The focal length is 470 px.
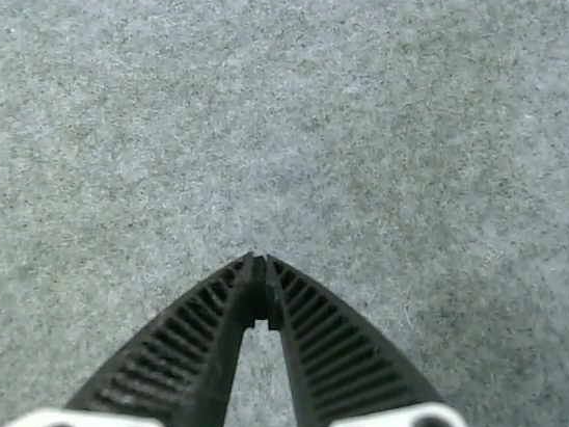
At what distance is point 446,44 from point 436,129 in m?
0.045

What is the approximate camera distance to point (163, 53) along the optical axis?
0.776 ft

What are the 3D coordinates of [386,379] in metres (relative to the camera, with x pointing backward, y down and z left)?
(-0.089, 0.031, -0.019)

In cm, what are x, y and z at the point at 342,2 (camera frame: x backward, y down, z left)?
(-23.7, -10.5, -2.9)

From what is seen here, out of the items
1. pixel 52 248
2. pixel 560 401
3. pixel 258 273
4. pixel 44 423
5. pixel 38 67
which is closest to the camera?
pixel 44 423

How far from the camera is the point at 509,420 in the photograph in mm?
177

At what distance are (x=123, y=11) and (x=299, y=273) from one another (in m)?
0.192

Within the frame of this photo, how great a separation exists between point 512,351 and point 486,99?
0.359ft

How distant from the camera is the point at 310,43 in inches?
9.12

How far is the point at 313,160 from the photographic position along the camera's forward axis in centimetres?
21.4

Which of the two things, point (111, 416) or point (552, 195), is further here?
point (552, 195)

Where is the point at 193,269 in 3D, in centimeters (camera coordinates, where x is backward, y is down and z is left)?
(-20.2, 2.4, 3.9)

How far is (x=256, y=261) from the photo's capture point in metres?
0.135

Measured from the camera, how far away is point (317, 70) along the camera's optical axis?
0.744ft

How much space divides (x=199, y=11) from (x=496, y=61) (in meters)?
0.147

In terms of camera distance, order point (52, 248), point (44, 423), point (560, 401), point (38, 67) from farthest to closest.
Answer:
1. point (38, 67)
2. point (52, 248)
3. point (560, 401)
4. point (44, 423)

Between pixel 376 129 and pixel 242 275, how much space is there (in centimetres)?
11.8

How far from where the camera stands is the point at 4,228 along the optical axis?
0.215 meters

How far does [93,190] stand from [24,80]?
0.245ft

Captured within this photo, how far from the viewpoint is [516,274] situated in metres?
0.192

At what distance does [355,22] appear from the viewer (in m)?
0.233

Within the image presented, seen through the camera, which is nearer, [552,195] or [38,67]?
[552,195]

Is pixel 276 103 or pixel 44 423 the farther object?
pixel 276 103
